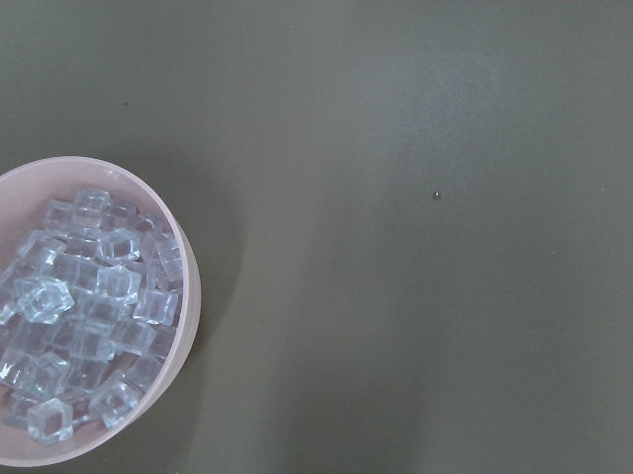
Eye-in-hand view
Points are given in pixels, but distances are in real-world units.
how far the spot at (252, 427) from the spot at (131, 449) 10.0cm
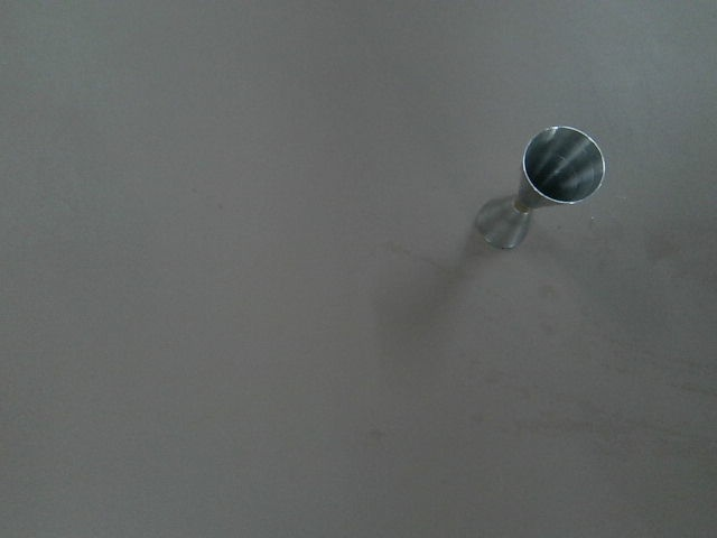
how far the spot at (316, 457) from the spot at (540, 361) 18.1cm
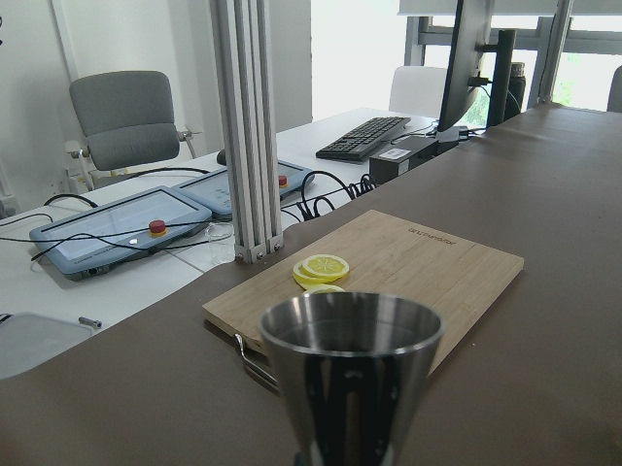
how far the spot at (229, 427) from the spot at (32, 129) 222.6cm
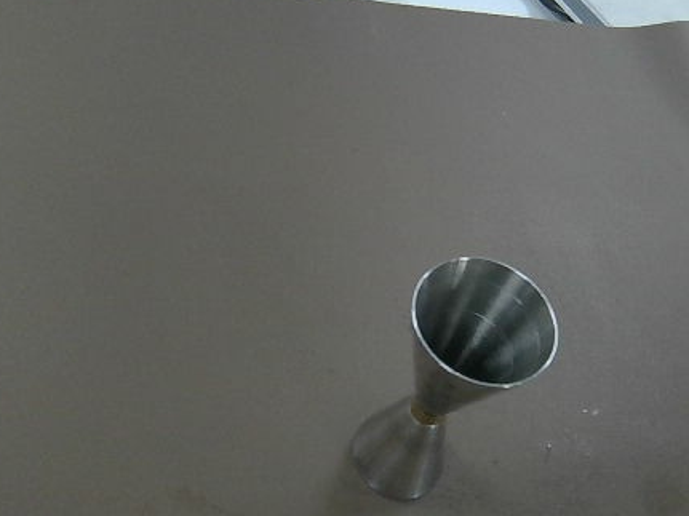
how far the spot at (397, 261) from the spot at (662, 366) 14.7cm
